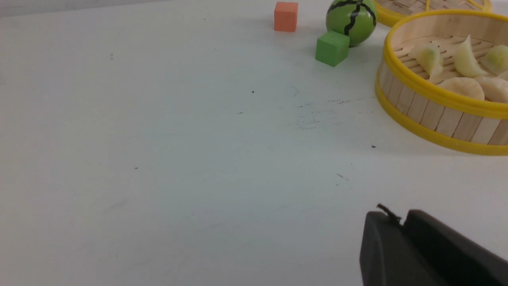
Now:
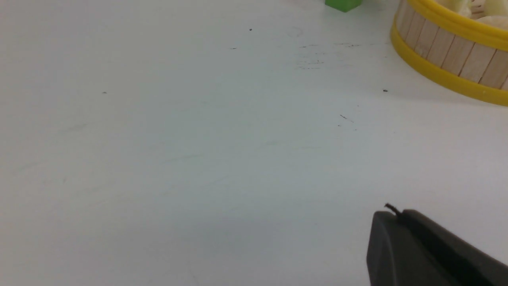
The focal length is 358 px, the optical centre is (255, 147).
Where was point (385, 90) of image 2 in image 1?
[373, 146]
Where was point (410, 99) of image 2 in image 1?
[395, 154]
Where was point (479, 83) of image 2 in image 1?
[452, 137]
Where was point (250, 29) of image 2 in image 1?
[252, 91]
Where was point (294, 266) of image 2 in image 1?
out of view
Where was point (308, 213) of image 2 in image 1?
[319, 270]
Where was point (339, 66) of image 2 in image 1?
[333, 124]
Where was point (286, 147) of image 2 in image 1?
[295, 210]
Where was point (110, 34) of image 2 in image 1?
[131, 106]
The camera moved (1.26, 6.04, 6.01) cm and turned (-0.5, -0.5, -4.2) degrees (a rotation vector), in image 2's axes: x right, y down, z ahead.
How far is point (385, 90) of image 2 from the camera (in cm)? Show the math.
Match in image 1: (373, 146)
Lens distortion: small
Without the rotation = (373, 146) rotated by (0.5, 0.5, 4.2) degrees = (376, 152)
Shift in y = 152 - 90 = 62 px
Pixels from centre = 152 - 147 = 5 px
Depth = (focal length * move down - pixels from centre * move ahead) / shift = (358 * 6.04 - 5 * 6.01) / 62 = (2162.32 - 30.05) / 62 = 2132.27 / 62 = 34.4 cm
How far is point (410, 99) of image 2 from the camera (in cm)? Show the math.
Match in image 1: (395, 154)
Lens distortion: small
Without the rotation = (395, 154) rotated by (0.5, 0.5, 4.2) degrees = (398, 161)
Shift in y = 161 - 99 = 62 px
Pixels from centre = 161 - 147 = 14 px
Depth = (focal length * move down - pixels from centre * move ahead) / shift = (358 * 6.04 - 14 * 6.01) / 62 = (2162.32 - 84.14) / 62 = 2078.18 / 62 = 33.5 cm
